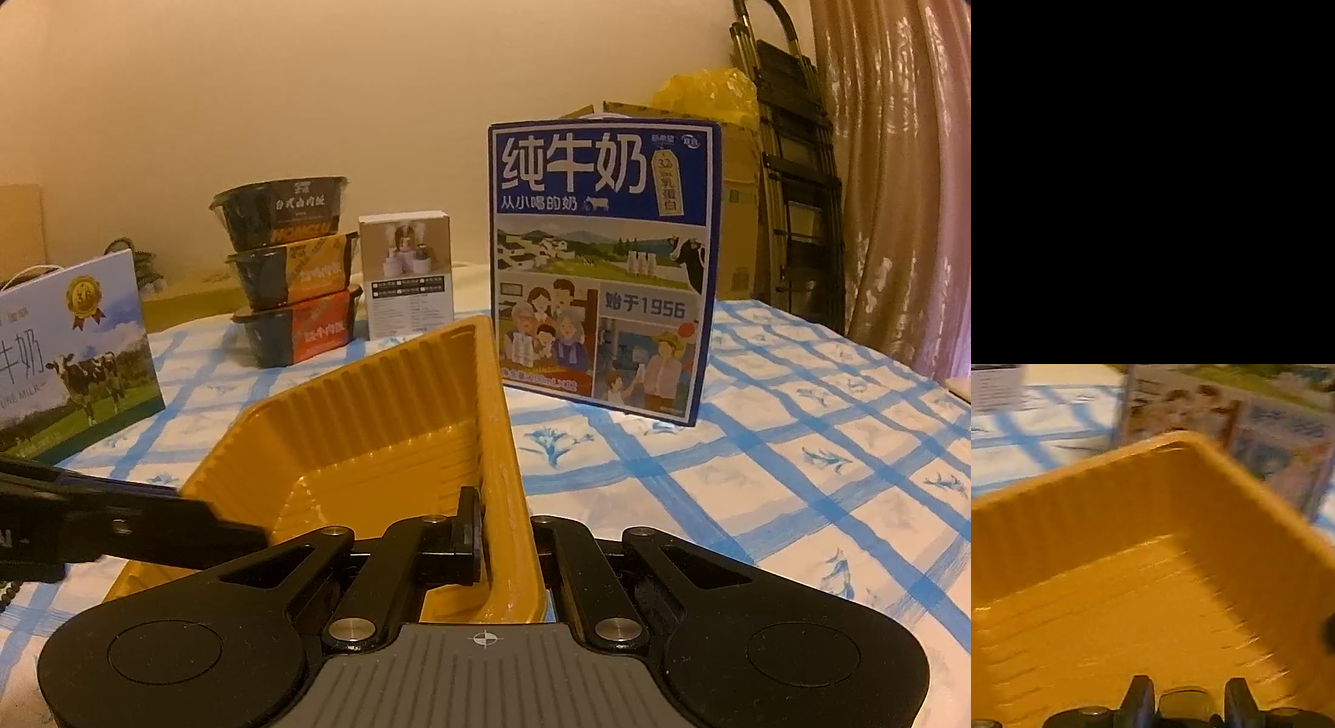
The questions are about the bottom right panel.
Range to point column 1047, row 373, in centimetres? 87.0 centimetres.
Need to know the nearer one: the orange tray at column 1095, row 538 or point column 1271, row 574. Point column 1271, row 574.
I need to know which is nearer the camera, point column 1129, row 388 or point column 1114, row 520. Point column 1114, row 520.
